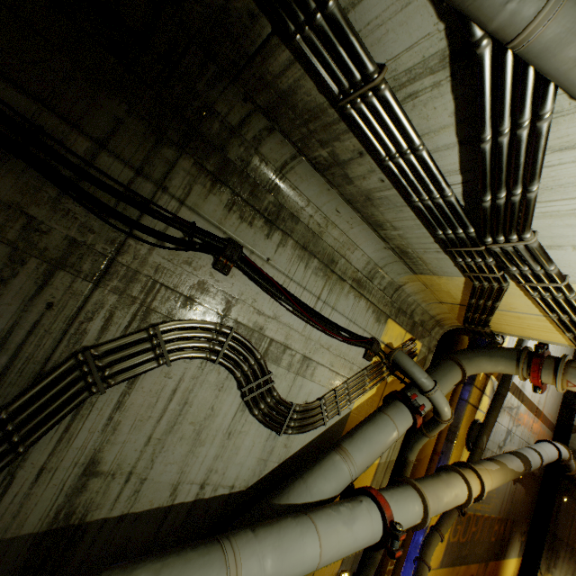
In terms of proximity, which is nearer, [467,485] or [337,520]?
[337,520]

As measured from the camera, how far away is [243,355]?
11.4 ft

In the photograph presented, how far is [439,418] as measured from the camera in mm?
5004

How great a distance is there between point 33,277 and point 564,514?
60.5 ft

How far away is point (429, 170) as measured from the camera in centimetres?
252

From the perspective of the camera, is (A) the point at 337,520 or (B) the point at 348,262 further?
(B) the point at 348,262

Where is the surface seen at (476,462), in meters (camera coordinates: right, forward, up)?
(3.78, 5.77, -3.49)

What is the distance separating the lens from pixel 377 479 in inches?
214

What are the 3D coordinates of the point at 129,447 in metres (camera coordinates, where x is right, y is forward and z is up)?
(-1.61, 2.92, -1.62)

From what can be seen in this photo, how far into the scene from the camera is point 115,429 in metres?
2.84

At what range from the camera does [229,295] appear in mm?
3393

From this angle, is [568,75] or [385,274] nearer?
[568,75]

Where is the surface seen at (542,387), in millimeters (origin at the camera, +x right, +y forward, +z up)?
(4500, 5098, -1760)

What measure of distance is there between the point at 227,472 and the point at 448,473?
152 inches

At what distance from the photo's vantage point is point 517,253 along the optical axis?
2986mm

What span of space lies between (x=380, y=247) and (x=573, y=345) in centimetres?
345

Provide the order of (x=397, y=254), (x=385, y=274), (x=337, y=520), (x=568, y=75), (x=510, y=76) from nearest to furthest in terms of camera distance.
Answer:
(x=568, y=75) → (x=510, y=76) → (x=337, y=520) → (x=397, y=254) → (x=385, y=274)

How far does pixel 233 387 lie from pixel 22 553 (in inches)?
87.5

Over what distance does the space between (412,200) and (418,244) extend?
1087mm

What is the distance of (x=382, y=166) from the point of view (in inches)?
114

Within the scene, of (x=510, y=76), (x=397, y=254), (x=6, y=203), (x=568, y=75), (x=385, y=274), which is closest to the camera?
(x=568, y=75)

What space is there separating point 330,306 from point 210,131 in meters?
2.75

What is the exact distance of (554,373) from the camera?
481cm
